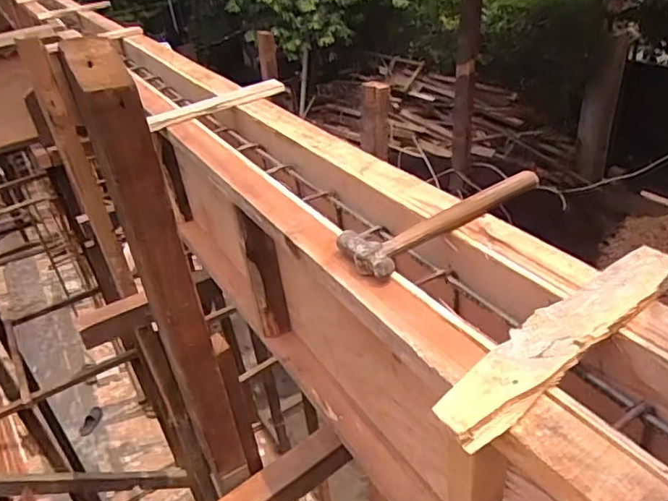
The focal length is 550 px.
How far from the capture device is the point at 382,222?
2.777 feet

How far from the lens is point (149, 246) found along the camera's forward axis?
2.043 feet

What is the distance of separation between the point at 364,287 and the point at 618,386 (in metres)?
0.294

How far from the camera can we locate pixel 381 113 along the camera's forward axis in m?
1.467

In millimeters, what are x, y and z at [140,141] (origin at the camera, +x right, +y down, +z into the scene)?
(-198, -111, 554)

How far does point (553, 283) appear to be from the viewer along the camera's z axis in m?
0.634

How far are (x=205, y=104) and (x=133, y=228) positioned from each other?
69.5 centimetres

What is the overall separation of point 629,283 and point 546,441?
0.707 ft

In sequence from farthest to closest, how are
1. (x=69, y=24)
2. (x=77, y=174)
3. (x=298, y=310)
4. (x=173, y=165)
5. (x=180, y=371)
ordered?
1. (x=69, y=24)
2. (x=173, y=165)
3. (x=77, y=174)
4. (x=298, y=310)
5. (x=180, y=371)

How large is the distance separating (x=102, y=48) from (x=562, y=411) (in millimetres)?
556

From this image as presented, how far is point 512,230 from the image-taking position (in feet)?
2.357

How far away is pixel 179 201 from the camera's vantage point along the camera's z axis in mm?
1485

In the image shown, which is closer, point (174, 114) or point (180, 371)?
point (180, 371)

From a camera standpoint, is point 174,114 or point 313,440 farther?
point 174,114

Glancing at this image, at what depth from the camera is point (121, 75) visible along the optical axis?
52.2 centimetres

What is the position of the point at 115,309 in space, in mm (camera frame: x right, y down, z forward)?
(-521, 140, 1301)

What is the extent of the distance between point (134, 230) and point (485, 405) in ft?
1.327

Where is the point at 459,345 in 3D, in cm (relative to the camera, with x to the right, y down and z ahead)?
(13.0, 9.9, 56.7)

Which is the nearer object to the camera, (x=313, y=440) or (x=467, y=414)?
(x=467, y=414)

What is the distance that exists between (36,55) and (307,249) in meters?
0.727

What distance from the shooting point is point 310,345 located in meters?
1.021

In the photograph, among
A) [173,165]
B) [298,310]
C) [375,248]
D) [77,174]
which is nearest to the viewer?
[375,248]

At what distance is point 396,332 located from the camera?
23.41 inches
